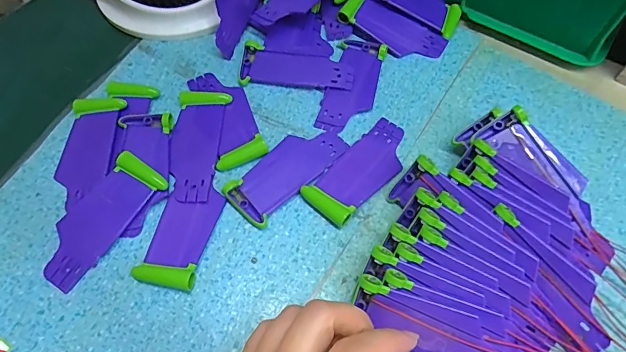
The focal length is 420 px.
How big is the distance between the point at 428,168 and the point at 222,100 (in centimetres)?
15.9

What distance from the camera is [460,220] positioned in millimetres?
249

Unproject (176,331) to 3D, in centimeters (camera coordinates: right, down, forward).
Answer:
(-7.9, 9.0, 24.5)

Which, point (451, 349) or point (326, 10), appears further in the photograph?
point (326, 10)

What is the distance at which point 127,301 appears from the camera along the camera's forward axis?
0.833 feet

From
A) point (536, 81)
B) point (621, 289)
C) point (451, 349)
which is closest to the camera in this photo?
point (451, 349)

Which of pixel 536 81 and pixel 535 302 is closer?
pixel 535 302

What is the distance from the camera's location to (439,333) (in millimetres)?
230

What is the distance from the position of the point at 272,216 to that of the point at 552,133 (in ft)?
0.69

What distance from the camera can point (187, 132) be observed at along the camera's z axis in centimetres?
30.6

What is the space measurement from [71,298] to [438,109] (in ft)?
0.91

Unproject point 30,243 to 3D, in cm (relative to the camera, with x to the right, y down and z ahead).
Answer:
(-18.0, 4.3, 27.0)

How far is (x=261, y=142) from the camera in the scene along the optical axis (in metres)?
0.30

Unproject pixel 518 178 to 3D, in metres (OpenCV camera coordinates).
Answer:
(0.127, 0.001, 0.263)

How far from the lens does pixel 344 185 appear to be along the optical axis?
284 mm

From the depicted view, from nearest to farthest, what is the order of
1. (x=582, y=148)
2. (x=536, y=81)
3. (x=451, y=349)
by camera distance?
(x=451, y=349) < (x=582, y=148) < (x=536, y=81)

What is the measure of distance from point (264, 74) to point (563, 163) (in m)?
0.22

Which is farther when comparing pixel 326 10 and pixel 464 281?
pixel 326 10

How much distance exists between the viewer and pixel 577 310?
231 millimetres

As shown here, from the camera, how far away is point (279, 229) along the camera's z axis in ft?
0.90

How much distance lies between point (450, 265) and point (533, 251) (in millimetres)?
48

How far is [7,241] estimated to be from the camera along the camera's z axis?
272 mm

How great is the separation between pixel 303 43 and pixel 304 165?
0.12m
